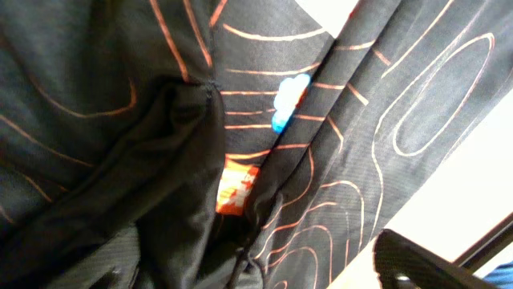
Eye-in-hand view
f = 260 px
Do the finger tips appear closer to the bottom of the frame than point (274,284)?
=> No.
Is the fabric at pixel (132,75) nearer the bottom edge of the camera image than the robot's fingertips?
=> No.
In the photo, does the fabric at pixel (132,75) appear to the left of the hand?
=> Yes.
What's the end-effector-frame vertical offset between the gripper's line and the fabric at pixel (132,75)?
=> Up by 0.059m.
